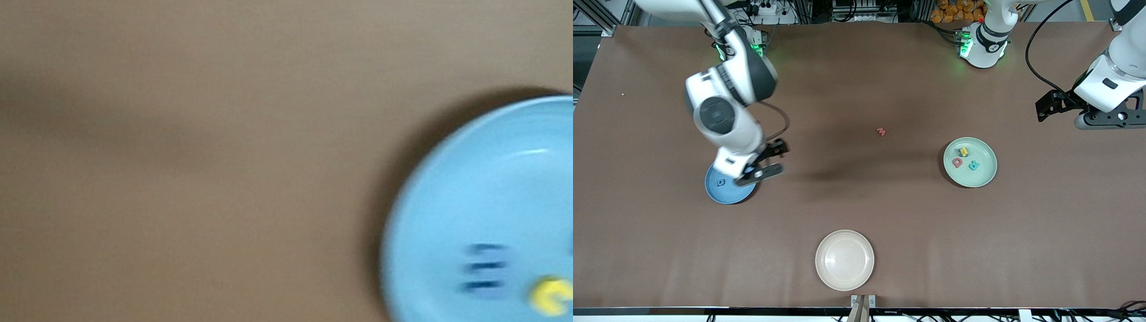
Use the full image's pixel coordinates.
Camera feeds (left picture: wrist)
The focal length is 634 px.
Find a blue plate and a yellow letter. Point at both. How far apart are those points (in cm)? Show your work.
Blue plate: at (544, 242), depth ≈ 40.5 cm
Yellow letter: at (554, 296), depth ≈ 41.1 cm
Offset across the image ≈ 3.8 cm
Depth offset = 41.1 - 40.5 = 0.6 cm
Straight-line distance = sqrt(offset across the image^2 + depth offset^2) = sqrt(3.8^2 + 0.6^2) = 3.8 cm
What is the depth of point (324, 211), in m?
0.399
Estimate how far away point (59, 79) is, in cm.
37.2
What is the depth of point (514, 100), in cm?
38.7
